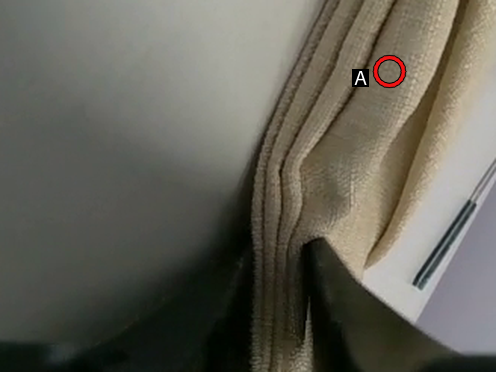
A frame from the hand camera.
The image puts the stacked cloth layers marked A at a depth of 12 centimetres.
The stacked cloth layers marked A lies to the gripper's right.
